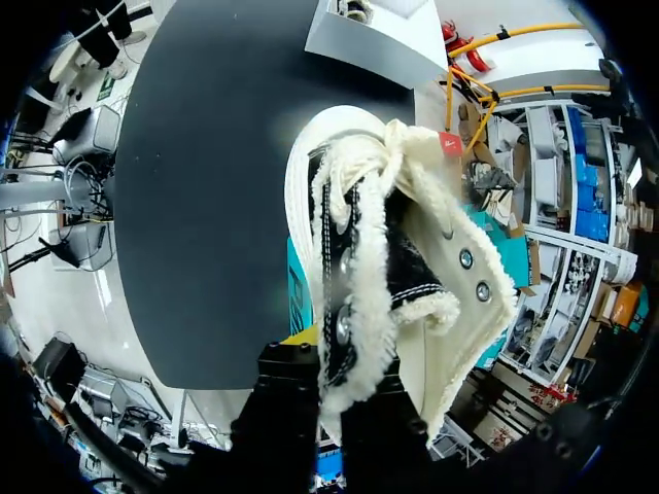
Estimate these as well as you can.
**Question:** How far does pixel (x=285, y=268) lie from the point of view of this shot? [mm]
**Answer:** 426 millimetres

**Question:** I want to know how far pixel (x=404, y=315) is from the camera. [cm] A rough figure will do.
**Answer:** 7 centimetres

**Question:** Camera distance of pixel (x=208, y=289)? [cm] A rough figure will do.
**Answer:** 38 centimetres

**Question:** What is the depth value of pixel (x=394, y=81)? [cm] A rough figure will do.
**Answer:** 42 centimetres

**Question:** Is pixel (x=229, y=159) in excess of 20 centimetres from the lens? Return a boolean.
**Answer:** true

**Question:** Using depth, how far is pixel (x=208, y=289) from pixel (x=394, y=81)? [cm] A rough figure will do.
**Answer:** 65 centimetres

